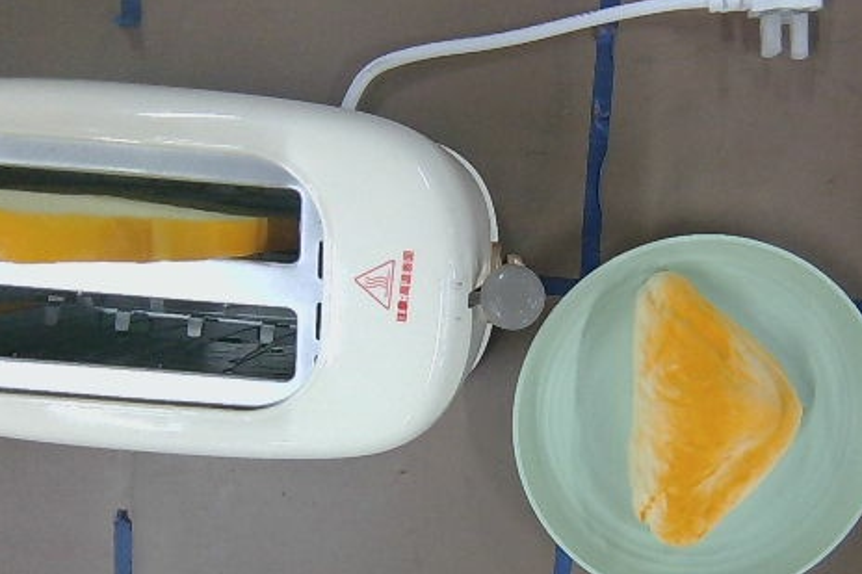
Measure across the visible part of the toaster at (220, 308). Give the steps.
Physical size ~ 13.0 cm
Edge pixels: (213, 455), (231, 93)
Apparent size = sqrt((231 - 213)**2 + (455 - 93)**2) = 362 px
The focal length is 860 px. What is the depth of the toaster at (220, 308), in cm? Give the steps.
Depth = focal length * physical size / apparent size = 860 * 13.0 / 362 = 30.9 cm
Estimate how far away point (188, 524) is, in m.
0.48
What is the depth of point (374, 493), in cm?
48.0
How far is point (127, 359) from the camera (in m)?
0.34
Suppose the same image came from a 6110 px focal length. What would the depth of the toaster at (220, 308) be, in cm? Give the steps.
Depth = focal length * physical size / apparent size = 6110 * 13.0 / 362 = 219.4 cm
